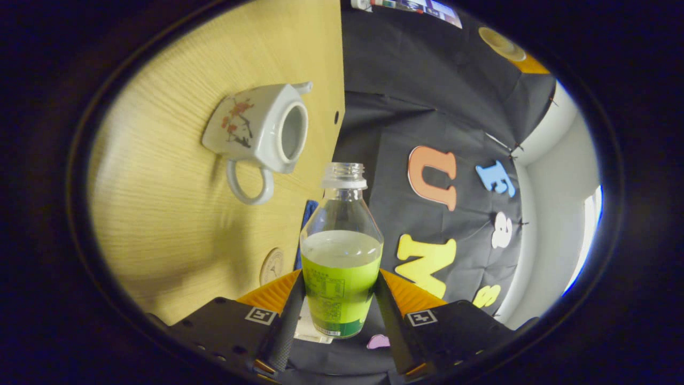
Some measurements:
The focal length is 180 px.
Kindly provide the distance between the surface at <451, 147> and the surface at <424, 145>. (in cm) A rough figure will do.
Best guess: 21 cm.
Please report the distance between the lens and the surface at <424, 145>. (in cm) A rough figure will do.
That's 80 cm.
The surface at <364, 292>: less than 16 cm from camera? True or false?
true
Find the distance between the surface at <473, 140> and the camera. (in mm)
Estimated at 876 mm.
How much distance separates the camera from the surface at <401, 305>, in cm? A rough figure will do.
I'd estimate 8 cm.
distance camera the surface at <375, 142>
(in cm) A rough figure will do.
77 cm or so.
